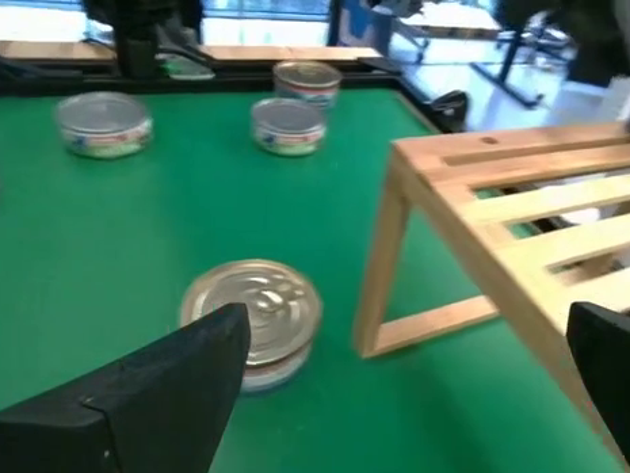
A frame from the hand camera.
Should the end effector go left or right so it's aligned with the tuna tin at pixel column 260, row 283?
The answer is left.

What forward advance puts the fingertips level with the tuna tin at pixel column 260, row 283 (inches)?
Close to 7.0 inches.

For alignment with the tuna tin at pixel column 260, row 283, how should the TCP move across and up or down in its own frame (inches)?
Go 3.4 inches left and 3.0 inches down.

